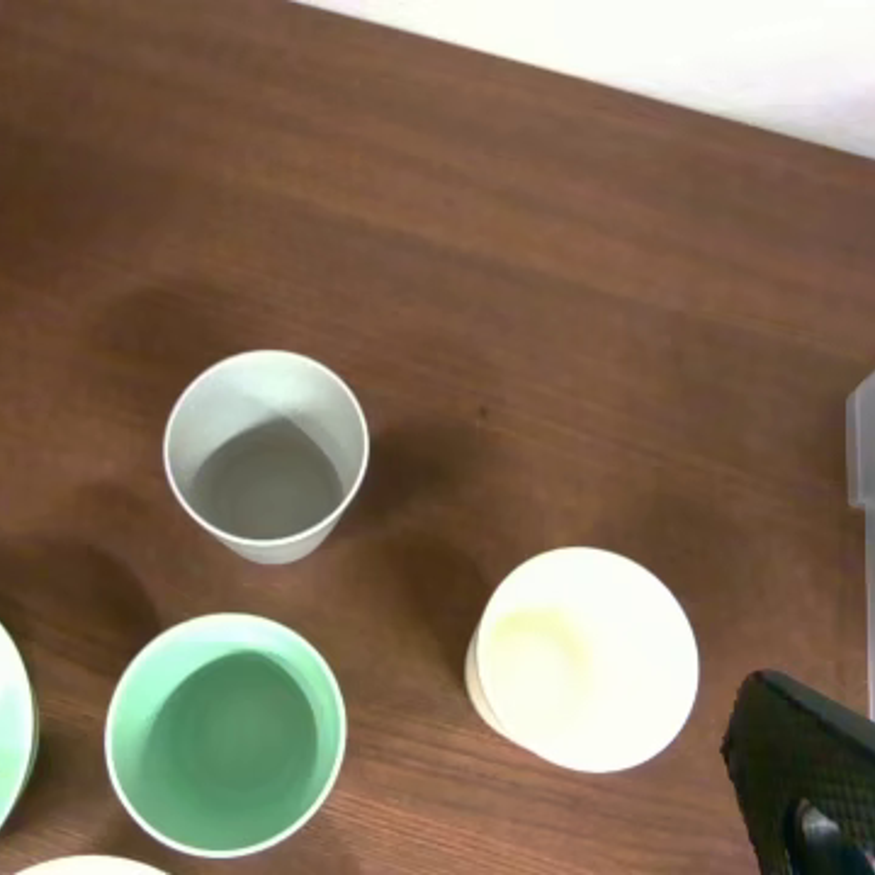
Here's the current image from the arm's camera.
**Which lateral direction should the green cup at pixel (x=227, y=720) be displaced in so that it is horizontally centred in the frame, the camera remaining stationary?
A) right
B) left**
A)

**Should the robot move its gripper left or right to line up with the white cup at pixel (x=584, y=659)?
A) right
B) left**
A)

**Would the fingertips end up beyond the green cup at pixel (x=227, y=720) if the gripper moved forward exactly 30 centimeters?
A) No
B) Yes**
B)

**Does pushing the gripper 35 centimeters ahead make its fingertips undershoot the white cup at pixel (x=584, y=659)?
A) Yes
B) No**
B)

